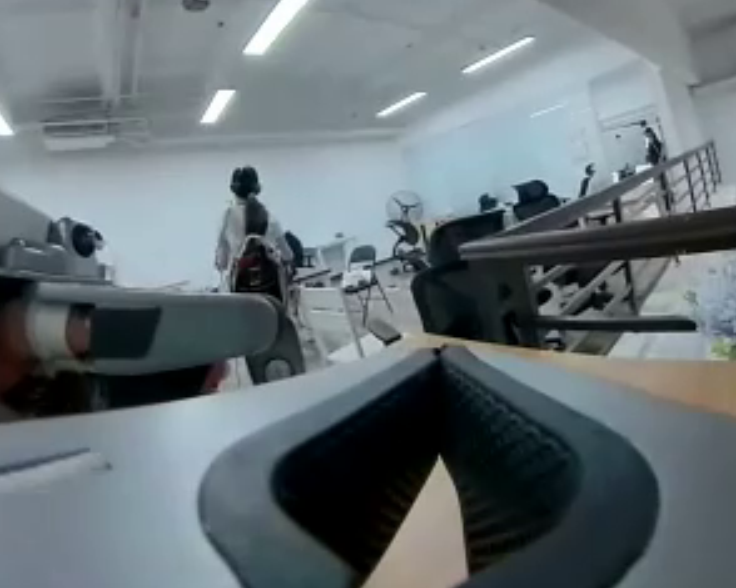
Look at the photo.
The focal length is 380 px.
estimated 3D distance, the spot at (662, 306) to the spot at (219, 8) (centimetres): 474
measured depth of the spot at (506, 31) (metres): 4.24
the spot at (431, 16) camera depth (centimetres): 386
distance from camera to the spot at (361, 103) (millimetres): 5625
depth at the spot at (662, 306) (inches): 82
